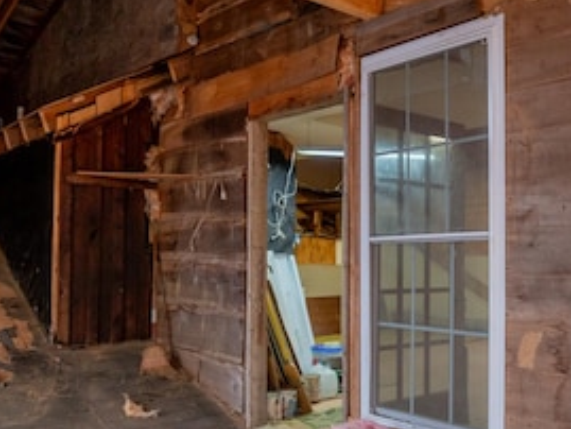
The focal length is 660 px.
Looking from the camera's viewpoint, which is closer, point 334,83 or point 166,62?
point 334,83

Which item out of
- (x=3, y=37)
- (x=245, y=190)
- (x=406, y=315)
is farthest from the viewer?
(x=3, y=37)

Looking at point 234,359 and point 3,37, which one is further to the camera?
point 3,37

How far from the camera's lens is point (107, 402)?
485 centimetres

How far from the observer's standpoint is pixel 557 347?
266 centimetres

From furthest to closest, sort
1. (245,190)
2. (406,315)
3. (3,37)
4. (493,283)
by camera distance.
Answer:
(3,37), (245,190), (406,315), (493,283)

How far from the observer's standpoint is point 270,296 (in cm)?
532

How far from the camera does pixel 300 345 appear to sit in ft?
17.6

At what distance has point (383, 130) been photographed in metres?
3.71

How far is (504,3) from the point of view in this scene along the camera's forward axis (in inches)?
118

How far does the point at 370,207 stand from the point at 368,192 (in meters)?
0.09

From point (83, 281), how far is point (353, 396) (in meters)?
2.68

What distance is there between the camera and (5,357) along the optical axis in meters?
5.24

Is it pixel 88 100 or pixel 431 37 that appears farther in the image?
pixel 88 100

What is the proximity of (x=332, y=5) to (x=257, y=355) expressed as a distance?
240 centimetres

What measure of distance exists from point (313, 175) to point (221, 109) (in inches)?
126

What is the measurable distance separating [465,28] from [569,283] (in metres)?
1.36

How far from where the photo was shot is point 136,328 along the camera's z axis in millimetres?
5757

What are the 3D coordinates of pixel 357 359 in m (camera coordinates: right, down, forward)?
(0.44, 0.86, 3.85)

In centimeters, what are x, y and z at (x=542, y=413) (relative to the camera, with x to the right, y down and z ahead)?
(112, 87, 271)

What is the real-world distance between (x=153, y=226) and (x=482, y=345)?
3.50m

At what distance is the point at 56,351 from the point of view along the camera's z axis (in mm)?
5413

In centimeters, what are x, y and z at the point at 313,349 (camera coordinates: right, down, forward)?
(27, 120, 581)
